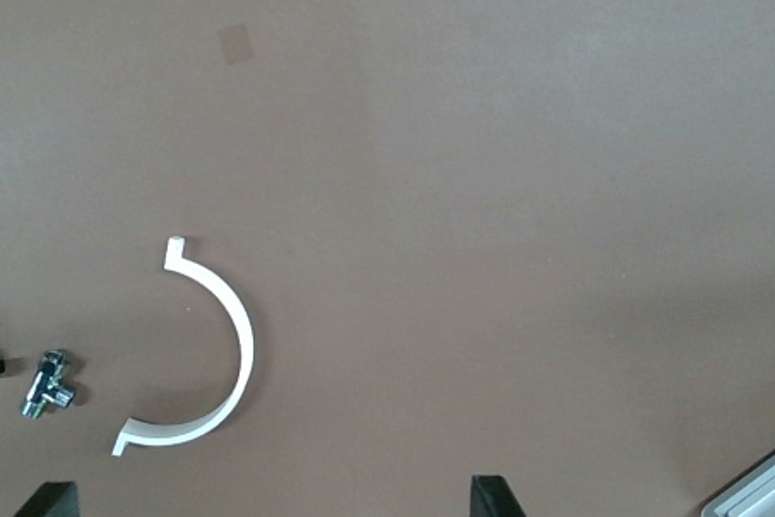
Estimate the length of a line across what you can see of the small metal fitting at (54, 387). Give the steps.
Real span ≈ 3.4 cm
Opposite edges: (35, 380), (73, 395)
Span in the image = √((73 − 35)² + (395 − 380)²) = 41 px
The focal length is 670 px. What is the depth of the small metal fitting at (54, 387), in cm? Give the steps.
Depth = focal length × real span ÷ span in the image = 670 × 3.4 ÷ 41 = 55.6 cm
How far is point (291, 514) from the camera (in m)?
0.585
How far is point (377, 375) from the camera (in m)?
0.567
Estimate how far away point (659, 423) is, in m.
0.565
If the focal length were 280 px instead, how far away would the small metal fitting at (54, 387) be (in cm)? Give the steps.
Depth = focal length × real span ÷ span in the image = 280 × 3.4 ÷ 41 = 23.2 cm
